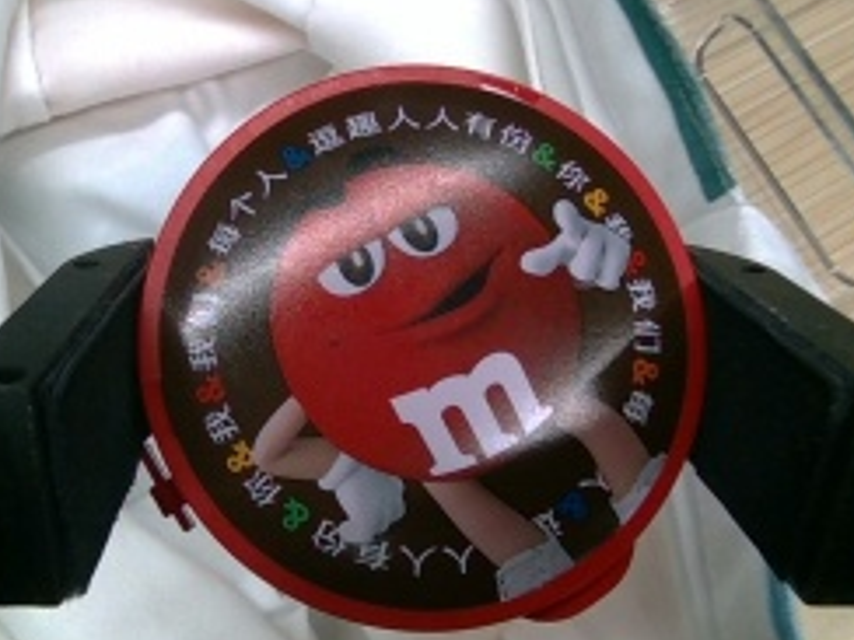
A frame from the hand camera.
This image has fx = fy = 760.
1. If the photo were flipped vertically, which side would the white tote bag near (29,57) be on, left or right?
left
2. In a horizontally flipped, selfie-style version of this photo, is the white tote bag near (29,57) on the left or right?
right
